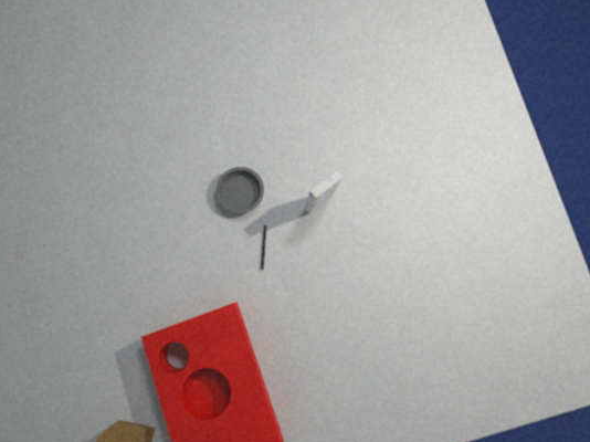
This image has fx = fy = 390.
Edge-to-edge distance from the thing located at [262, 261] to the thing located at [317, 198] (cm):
5.2 centimeters
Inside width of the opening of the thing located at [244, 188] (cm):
5.0 centimeters
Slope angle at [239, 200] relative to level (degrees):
0 degrees
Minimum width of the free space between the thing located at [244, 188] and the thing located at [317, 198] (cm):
5.2 centimeters
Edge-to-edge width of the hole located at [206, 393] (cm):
5.3 centimeters
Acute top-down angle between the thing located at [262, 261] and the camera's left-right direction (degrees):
87 degrees
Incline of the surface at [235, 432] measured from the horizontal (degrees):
0 degrees
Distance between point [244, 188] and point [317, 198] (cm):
11.3 centimeters
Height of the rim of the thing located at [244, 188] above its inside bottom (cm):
1.0 centimeters
